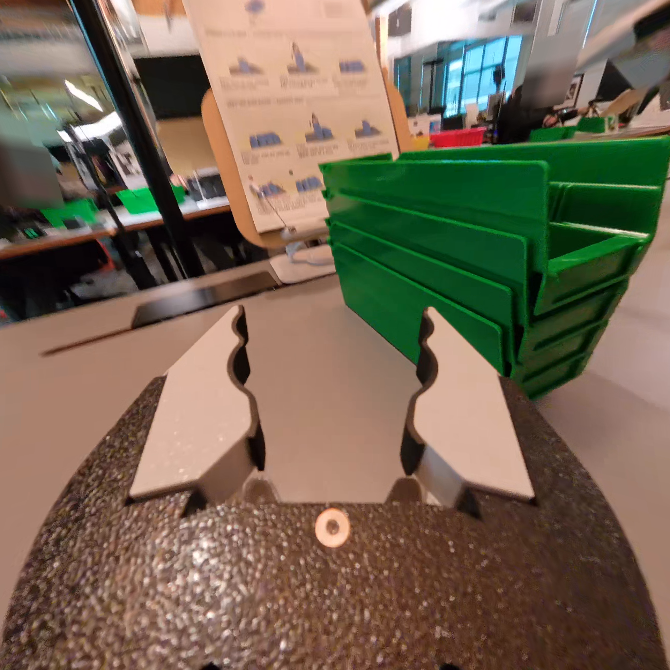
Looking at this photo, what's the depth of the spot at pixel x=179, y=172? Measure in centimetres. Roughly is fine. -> About 142 centimetres.
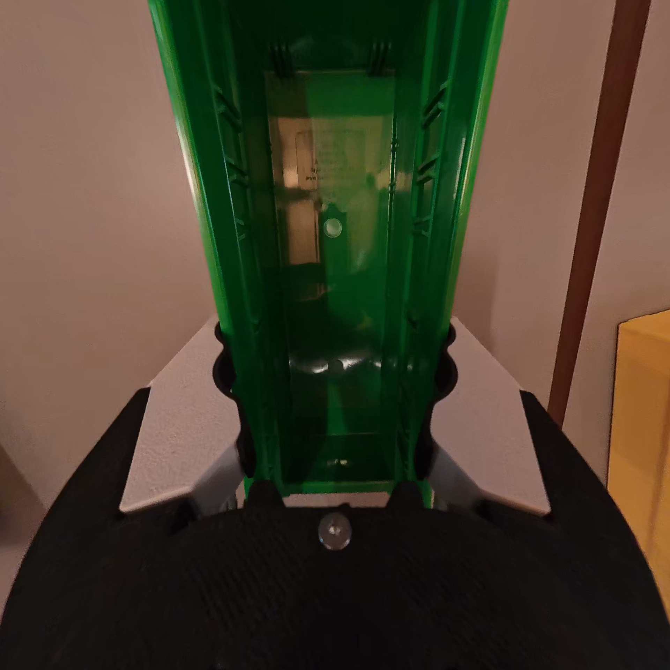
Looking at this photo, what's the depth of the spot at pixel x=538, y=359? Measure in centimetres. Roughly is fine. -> About 24 centimetres.
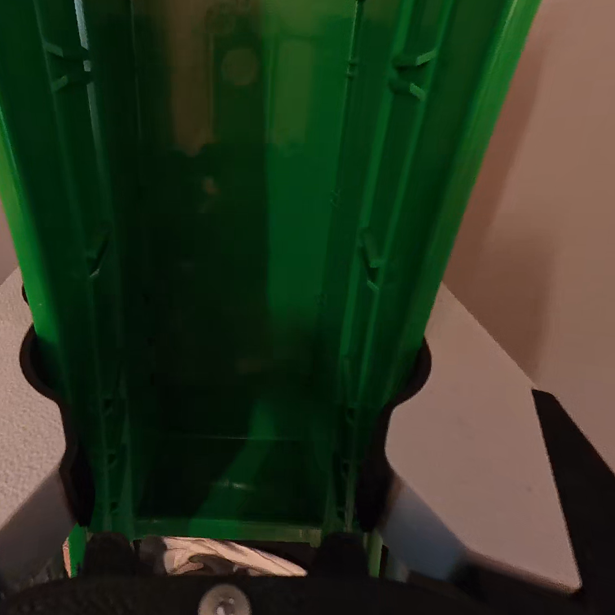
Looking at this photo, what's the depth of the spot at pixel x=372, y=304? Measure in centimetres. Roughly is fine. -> About 12 centimetres.
